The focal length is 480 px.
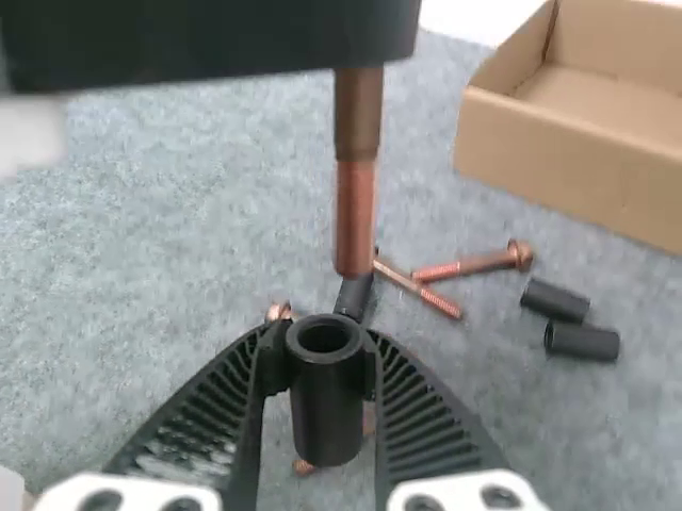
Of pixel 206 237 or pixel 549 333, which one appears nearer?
pixel 549 333

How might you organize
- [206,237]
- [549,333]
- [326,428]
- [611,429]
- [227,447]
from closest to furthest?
[227,447], [326,428], [611,429], [549,333], [206,237]

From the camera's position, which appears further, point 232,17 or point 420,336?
point 420,336

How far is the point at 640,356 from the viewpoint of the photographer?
265mm

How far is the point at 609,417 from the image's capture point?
9.63 inches

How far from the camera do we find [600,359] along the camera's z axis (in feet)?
0.840

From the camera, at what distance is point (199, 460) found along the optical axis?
82mm

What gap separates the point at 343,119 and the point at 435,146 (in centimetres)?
29.6

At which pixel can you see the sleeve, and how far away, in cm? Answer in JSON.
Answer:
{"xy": [324, 388], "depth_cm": 11.8}

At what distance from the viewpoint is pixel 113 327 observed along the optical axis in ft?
0.952

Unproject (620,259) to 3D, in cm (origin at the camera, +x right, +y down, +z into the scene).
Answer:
(17.2, 0.2, 30.7)

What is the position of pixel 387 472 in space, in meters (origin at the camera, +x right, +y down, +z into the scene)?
(0.006, 0.037, 0.082)

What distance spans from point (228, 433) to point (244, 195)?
28.6 cm

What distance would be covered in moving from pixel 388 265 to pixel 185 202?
163 mm

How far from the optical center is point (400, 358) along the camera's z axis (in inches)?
4.49

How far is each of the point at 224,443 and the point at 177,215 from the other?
287 millimetres

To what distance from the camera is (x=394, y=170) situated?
369mm

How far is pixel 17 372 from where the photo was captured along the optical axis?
0.893 ft
